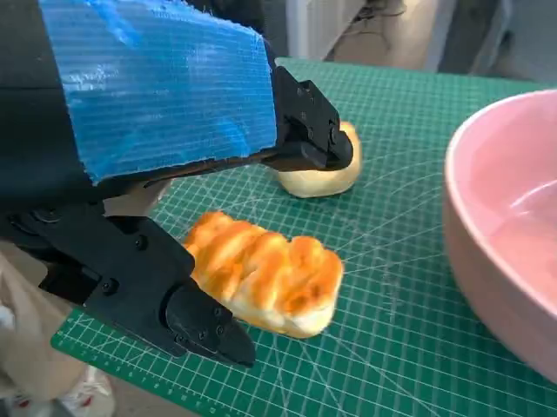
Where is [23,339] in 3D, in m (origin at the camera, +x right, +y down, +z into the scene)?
(-0.449, 0.228, 0.599)

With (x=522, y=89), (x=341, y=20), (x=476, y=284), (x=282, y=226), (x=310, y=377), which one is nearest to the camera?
(x=476, y=284)

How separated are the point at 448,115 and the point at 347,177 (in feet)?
0.552

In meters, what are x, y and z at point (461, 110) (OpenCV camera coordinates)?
(0.199, -0.108, 0.366)

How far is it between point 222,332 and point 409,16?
266.2 centimetres

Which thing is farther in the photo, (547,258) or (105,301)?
(547,258)

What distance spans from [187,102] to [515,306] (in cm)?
15.2

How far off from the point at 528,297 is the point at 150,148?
14.6cm

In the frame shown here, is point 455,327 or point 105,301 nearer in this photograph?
point 105,301

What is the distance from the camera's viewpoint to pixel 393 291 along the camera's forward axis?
23.0 cm

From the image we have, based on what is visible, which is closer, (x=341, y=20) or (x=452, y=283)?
(x=452, y=283)

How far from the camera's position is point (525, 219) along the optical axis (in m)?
0.247

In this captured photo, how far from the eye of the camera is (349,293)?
0.760 ft

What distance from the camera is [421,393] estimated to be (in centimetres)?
18.7

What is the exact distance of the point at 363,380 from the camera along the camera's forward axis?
0.194 m

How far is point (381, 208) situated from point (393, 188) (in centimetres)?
2.6

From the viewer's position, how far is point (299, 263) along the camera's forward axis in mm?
201

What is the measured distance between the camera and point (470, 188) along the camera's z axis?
22.3 cm

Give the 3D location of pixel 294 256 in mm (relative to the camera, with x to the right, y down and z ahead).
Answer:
(10, 28, 204)

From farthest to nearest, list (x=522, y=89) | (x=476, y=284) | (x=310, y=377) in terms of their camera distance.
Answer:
(x=522, y=89)
(x=310, y=377)
(x=476, y=284)

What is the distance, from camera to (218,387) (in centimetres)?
19.8

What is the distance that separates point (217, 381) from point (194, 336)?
126 mm

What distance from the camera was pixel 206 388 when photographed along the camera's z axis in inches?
7.78
